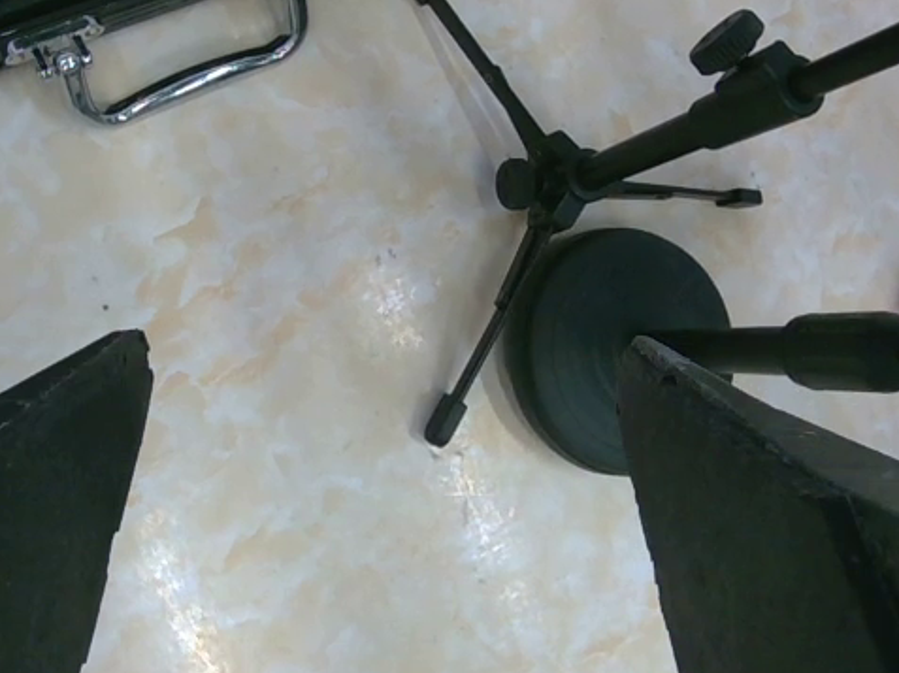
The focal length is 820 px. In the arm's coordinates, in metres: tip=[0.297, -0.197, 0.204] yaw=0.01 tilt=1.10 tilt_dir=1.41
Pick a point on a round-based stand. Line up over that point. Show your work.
Round-based stand: pixel (619, 285)
Where the gripper would land: (227, 390)
Error right in the picture ≈ 0.168 m
Error up in the picture ≈ 0.047 m
Picture right, in the arm's axes = (cos(yaw), sin(yaw)) = (cos(0.01), sin(0.01)) = (1.000, 0.010)
Picture up, in the arm's axes = (-sin(yaw), cos(yaw)) = (-0.010, 1.000)
Move = error right × picture right + error up × picture up = 0.168 × (1.000, 0.010) + 0.047 × (-0.010, 1.000) = (0.168, 0.049) m
New position = tip + move = (0.297, -0.197) + (0.168, 0.049) = (0.465, -0.148) m
Length of the move = √(0.168² + 0.049²) = 0.175 m
Lined up already (within 0.02 m)? 0.175 ≥ 0.02, so no
